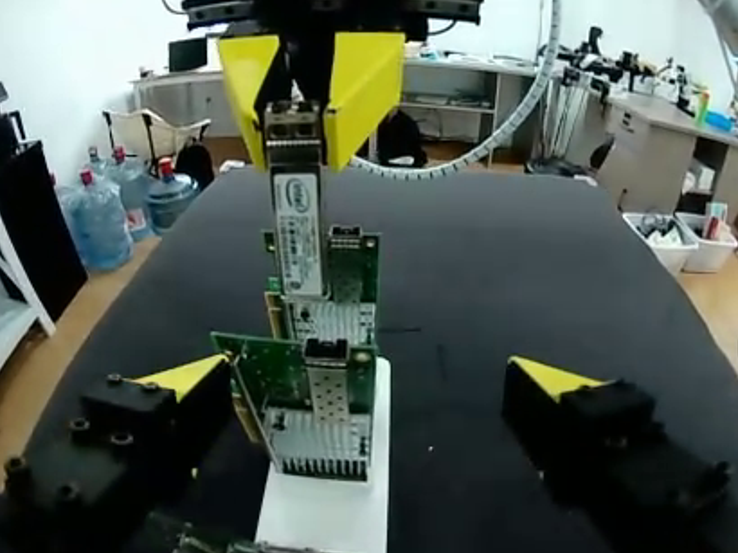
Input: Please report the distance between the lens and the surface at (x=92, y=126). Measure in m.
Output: About 1.759 m.
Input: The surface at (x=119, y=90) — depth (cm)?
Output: About 192.5 cm.
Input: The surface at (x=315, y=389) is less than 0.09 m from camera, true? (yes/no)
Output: No.
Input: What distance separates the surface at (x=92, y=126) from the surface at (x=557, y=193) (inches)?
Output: About 97.7 in.
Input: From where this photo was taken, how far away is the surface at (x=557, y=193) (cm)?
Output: About 57.0 cm.
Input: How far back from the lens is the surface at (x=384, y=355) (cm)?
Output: About 32.5 cm.
